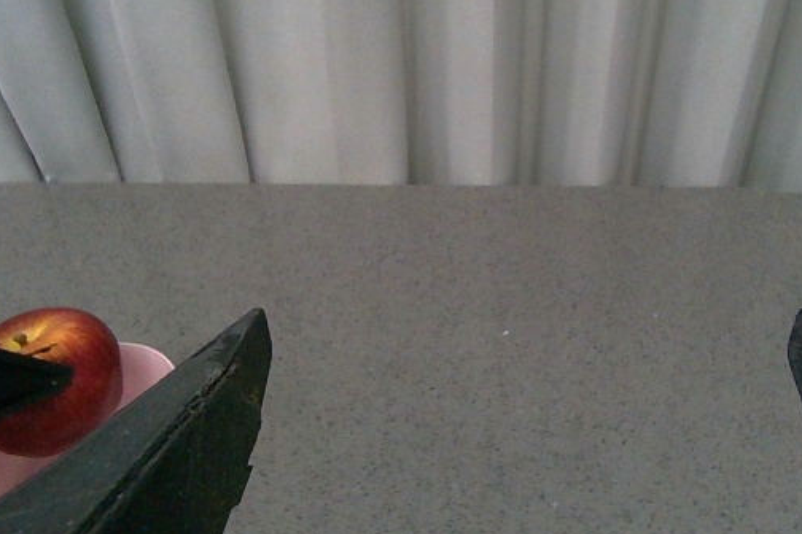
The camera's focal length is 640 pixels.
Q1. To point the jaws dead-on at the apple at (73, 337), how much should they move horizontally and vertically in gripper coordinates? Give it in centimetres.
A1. left: 23 centimetres; down: 18 centimetres

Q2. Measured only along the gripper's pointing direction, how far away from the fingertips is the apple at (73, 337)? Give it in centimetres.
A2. 18 centimetres

